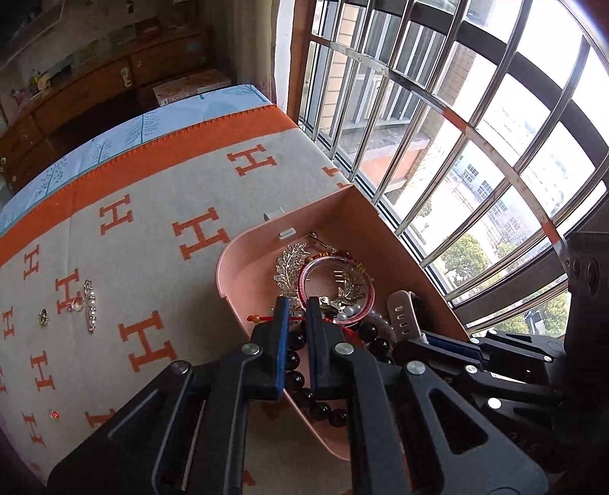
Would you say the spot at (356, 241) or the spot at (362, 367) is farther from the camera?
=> The spot at (356, 241)
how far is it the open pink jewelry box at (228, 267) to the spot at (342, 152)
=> 28.8 inches
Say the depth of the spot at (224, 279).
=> 5.9 inches
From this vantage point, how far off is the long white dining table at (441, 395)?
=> Can't see any long white dining table
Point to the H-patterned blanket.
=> (160, 190)
